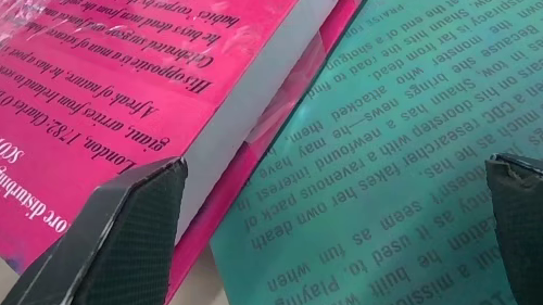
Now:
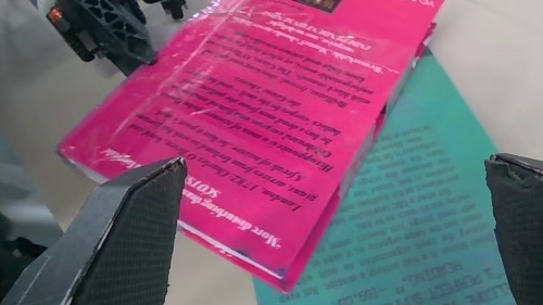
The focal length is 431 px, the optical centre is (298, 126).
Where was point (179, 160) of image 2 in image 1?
on the gripper
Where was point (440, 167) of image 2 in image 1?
out of view
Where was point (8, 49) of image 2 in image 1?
out of view
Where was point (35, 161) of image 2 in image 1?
out of view
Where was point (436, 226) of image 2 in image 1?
out of view
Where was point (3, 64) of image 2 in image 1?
out of view
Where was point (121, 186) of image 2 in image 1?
on the gripper
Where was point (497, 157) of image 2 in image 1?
on the gripper
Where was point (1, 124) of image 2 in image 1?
out of view
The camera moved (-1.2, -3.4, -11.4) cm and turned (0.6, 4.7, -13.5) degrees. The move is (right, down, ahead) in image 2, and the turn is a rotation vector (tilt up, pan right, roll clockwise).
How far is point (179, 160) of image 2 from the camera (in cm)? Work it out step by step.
Same point in image 1: it moves with the camera, so can't triangulate
Depth by eye ≈ 10.1 cm
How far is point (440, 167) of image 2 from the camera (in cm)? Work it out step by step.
Same point in image 1: out of view, so can't triangulate
Depth by eye ≈ 25.4 cm
